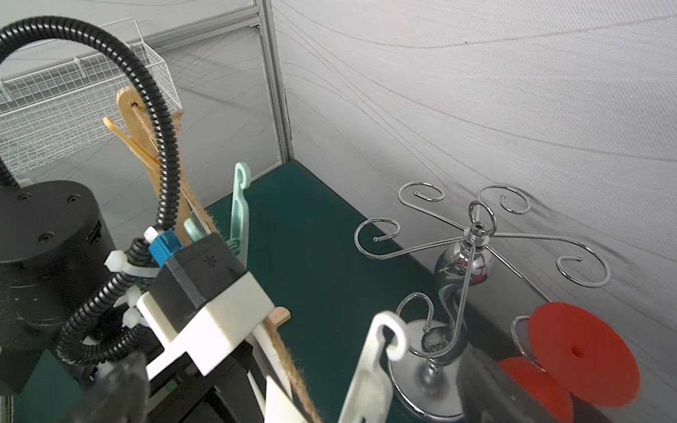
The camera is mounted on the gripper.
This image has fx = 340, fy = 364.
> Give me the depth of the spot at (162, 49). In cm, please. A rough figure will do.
61 cm.
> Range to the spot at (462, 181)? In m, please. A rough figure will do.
0.55 m.
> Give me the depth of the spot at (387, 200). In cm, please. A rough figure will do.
72 cm.
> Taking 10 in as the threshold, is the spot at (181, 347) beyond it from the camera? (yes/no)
No.
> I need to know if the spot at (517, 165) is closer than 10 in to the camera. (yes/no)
No.
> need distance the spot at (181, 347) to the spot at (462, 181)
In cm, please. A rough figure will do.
49 cm.
